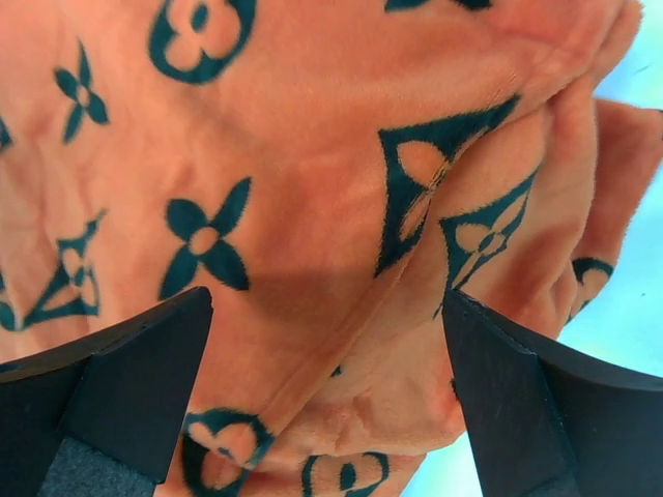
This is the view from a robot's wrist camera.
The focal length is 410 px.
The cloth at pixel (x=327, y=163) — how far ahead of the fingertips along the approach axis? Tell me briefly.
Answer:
4 centimetres in the pointing direction.
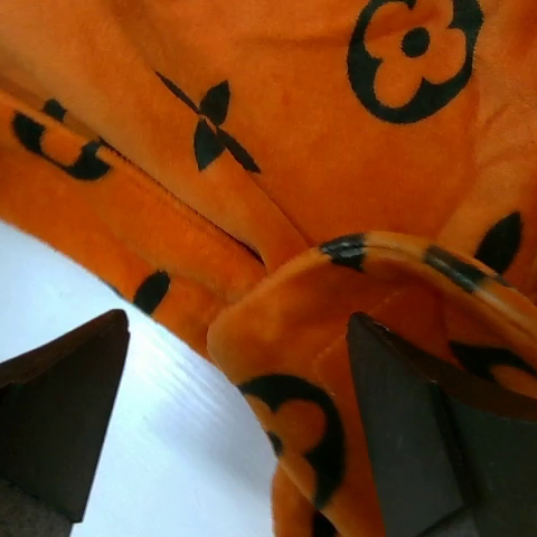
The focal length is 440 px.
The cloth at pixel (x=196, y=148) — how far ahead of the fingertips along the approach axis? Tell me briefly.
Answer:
5 centimetres in the pointing direction.
